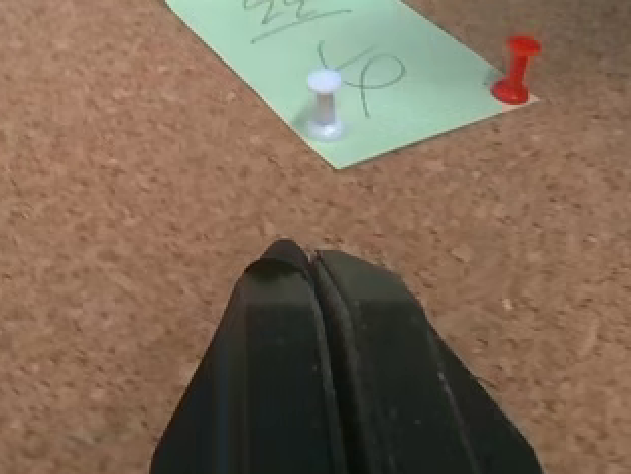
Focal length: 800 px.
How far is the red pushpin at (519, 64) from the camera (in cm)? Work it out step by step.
True size: about 1.3 cm
Edge pixels: (507, 103), (528, 38)
Size in pixels = sqrt((528 - 507)^2 + (103 - 38)^2) = 68 px
Distance = focal length * true size / size in pixels = 800 * 1.3 / 68 = 15.3 cm
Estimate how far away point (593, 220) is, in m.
0.13
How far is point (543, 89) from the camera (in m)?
0.16
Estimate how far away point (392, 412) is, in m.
0.07
